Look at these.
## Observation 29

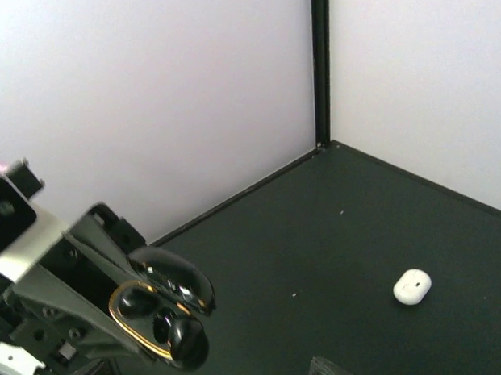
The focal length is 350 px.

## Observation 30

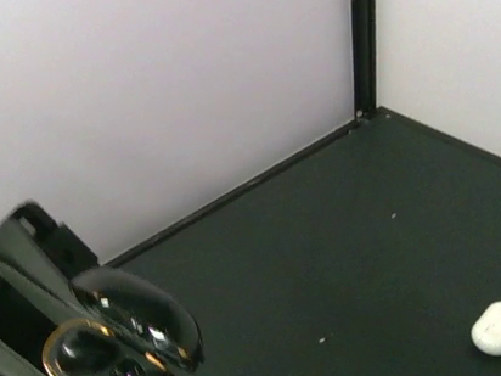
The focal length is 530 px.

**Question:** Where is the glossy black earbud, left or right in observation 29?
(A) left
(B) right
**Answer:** (A) left

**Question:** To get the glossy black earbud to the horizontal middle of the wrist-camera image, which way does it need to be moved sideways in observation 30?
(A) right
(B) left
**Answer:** (A) right

